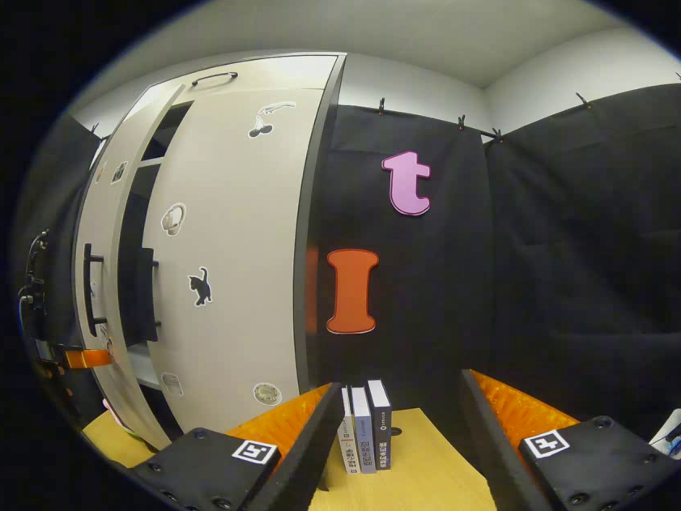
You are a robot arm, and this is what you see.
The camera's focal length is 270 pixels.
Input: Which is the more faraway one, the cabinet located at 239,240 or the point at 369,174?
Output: The point at 369,174
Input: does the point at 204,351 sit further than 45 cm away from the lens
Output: No
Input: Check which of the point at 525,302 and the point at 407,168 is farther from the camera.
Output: The point at 407,168
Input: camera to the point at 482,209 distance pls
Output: 86.6 cm
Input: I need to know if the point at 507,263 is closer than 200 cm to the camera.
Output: Yes
